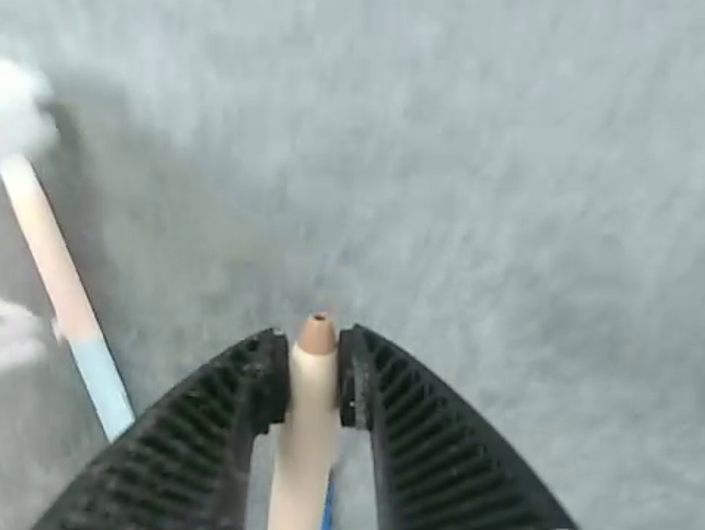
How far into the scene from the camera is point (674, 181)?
271 millimetres

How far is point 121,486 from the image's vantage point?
9.0 centimetres

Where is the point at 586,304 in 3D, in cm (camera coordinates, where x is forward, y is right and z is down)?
(26.7, 9.3, 1.6)

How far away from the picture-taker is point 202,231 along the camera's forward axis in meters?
0.260

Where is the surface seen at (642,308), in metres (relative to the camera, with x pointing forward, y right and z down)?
(0.268, 0.116, 0.017)

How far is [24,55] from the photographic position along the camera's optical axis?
258mm

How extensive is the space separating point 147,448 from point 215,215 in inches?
6.68

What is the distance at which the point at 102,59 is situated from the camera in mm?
260

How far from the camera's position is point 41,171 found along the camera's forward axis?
257 mm

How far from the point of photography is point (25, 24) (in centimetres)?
25.9

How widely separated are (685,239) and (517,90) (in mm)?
90

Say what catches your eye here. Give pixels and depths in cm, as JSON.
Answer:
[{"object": "beige pencil", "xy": [299, 455], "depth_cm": 14.6}]

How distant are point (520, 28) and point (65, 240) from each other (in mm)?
197

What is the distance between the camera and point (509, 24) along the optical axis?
26.9cm

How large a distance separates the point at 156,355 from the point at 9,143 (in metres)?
0.099
